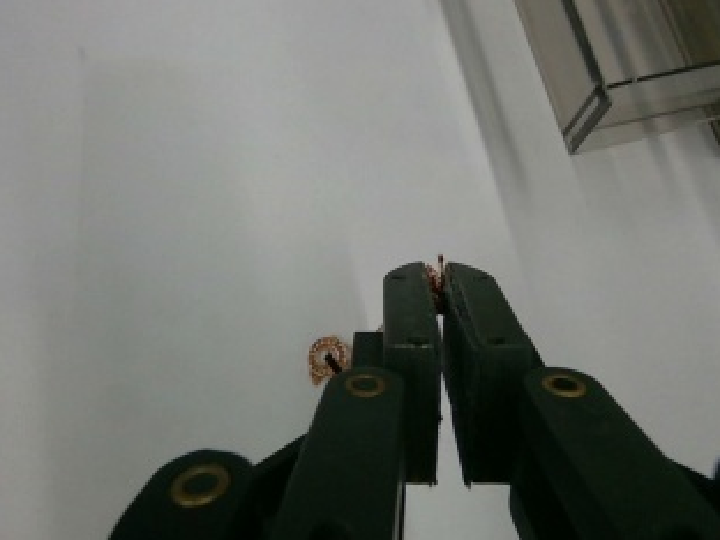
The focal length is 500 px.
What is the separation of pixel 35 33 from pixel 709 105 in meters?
0.231

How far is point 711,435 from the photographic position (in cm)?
16.5

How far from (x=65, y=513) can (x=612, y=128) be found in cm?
19.6

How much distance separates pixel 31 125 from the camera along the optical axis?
0.569 feet

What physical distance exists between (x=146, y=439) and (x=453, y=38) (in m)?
0.179

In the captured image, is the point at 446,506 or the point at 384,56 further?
the point at 384,56

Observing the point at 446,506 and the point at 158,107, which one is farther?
the point at 158,107

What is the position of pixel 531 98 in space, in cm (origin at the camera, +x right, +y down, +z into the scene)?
(6.7, -6.7, 19.2)

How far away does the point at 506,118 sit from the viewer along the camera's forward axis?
18.9 centimetres

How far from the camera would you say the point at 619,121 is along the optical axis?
5.77 inches

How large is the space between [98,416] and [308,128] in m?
0.115

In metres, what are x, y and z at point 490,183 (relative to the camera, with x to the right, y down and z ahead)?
(0.048, -0.032, 0.182)

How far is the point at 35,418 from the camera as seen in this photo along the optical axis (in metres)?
0.152

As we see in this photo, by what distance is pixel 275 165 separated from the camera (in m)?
0.177

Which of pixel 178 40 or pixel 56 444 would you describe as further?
pixel 178 40

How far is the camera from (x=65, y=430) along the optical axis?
151mm

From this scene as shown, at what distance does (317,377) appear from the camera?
0.525 feet
